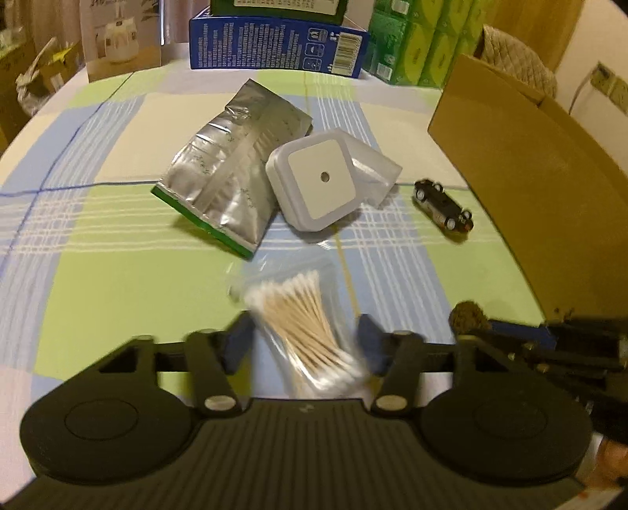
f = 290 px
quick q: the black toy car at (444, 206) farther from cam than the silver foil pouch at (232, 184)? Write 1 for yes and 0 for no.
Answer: 1
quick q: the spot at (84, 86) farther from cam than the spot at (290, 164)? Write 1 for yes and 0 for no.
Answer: 1
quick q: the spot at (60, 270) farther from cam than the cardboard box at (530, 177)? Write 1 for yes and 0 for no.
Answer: 0
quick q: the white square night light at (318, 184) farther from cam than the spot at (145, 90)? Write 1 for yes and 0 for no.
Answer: 0
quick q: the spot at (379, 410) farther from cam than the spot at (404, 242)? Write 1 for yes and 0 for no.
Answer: 0
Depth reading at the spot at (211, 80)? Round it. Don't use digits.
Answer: thirty-six centimetres
